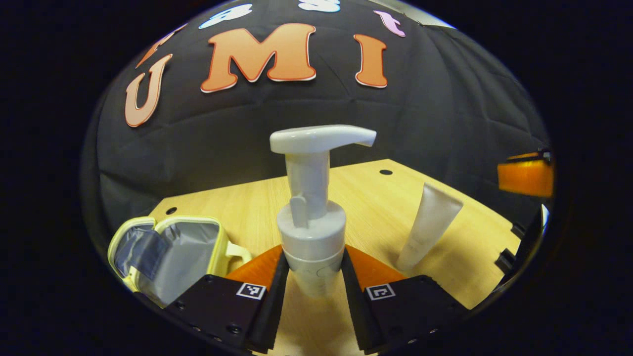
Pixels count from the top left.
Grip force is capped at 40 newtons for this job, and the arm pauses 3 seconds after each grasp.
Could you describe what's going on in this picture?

A gripper with orange and black fingers is at a white pump bottle above a pale wooden table. A white tube stands to the right and an open pale yellow case lies to the left. Behind them hangs a dark cloth with colourful letters on it.

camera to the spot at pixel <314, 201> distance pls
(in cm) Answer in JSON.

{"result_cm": 9.2}

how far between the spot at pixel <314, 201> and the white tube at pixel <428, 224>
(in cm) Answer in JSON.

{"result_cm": 17.1}

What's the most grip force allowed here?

40 newtons

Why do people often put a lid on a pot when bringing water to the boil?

A lid traps heat and steam, so the water boils sooner and uses less energy.

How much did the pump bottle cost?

I can't tell the price of the bottle from a photo.

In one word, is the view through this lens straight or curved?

Curved

